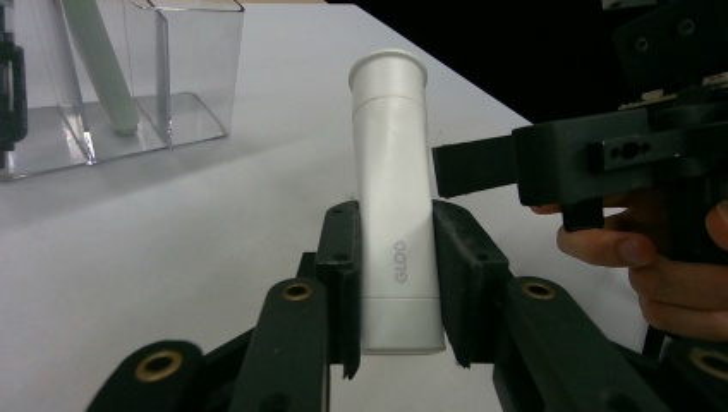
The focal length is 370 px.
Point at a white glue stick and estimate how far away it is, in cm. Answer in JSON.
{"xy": [387, 76], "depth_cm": 10.3}
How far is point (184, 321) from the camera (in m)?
0.163
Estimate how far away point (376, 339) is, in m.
0.078
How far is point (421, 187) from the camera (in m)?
0.091
